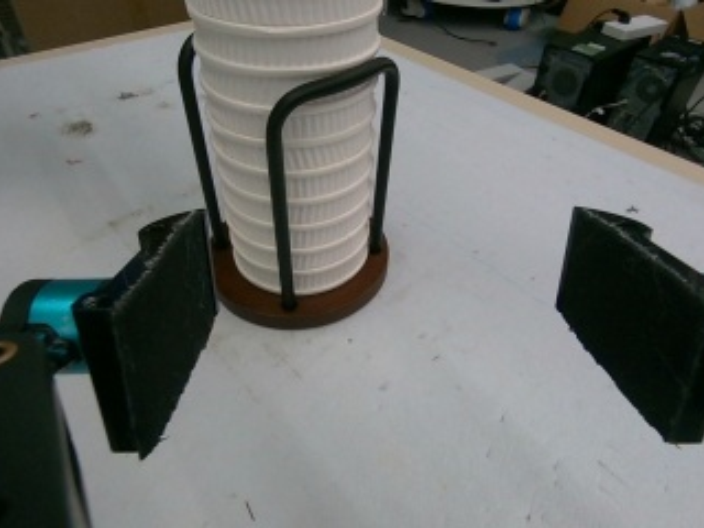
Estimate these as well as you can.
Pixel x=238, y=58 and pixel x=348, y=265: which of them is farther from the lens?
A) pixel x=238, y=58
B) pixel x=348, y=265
B
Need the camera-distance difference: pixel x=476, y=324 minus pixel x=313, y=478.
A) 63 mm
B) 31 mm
A
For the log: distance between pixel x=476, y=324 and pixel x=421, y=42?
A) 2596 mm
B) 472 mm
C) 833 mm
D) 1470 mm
A
